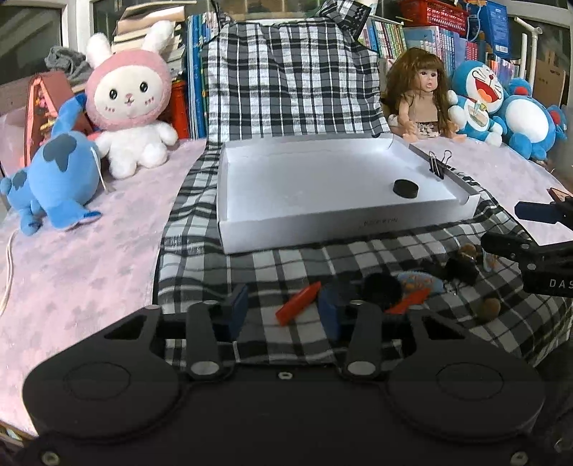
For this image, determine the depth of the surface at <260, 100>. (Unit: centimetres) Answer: about 50.2 cm
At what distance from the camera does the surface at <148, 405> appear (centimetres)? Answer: about 4.2 cm
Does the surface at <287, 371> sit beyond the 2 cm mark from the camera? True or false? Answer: true
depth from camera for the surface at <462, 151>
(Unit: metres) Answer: about 0.483 m
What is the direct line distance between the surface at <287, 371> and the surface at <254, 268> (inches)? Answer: about 6.6 in
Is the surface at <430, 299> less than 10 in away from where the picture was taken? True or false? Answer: true
